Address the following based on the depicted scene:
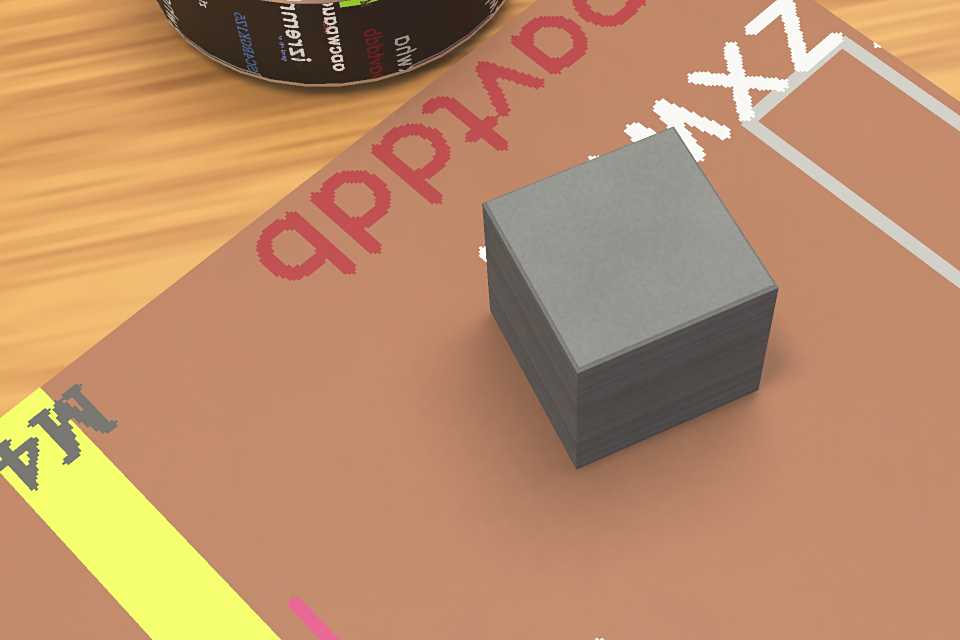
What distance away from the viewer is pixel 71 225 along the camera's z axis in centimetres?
35.3

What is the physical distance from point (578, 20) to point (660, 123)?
0.03m

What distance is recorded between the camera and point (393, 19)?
1.144 feet

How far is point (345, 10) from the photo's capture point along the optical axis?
0.34m

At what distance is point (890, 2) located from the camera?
37.3 centimetres

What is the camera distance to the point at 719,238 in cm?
29.9

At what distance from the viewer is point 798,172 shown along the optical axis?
35.1 centimetres

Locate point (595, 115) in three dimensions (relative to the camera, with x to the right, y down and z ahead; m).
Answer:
(0.024, -0.042, 0.361)

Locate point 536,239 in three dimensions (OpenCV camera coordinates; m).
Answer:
(0.010, -0.014, 0.301)

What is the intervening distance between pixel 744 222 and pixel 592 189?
0.171 feet

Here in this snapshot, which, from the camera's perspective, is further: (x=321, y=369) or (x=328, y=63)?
(x=328, y=63)

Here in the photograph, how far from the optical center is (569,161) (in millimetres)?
355

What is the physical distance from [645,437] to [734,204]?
0.184 feet

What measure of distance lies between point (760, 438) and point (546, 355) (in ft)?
0.15

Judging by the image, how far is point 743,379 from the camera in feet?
1.05

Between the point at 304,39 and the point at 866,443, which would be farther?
the point at 304,39

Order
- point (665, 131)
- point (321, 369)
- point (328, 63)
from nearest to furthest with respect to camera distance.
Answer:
point (665, 131), point (321, 369), point (328, 63)

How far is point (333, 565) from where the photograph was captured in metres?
0.31

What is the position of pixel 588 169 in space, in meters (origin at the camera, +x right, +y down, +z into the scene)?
(0.019, -0.027, 0.308)

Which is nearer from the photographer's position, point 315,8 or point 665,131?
point 665,131

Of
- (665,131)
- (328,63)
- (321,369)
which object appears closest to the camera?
(665,131)

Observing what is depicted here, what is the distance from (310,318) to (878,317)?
0.11m
